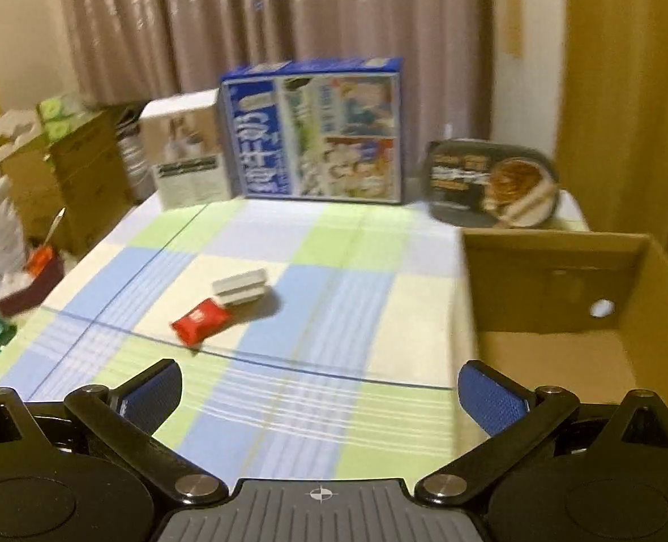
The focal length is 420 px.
<question>What is the depth value of the point at (386,30)?
A. 1303 mm
B. 1946 mm</question>
<answer>A</answer>
<question>The point at (291,201) is how far from the camera?
A. 90 mm
B. 360 mm
C. 719 mm
D. 180 mm</question>
<answer>C</answer>
<question>So how far away from us is the point at (21,474) in this picture?
A. 48 mm
B. 28 mm</question>
<answer>A</answer>
<question>what depth is the point at (393,124) at
A. 379 mm
B. 242 mm
C. 594 mm</question>
<answer>C</answer>
<question>Could you work out the distance between the point at (21,474) and the point at (386,30)?
A. 1545 mm
B. 742 mm</question>
<answer>A</answer>
<question>Distance of the point at (195,433) from the lens?
A. 207 mm
B. 368 mm
C. 654 mm
D. 1161 mm</question>
<answer>B</answer>
<question>Does the gap between the lens and the point at (473,58) exceed 700 mm?
A. Yes
B. No</question>
<answer>A</answer>
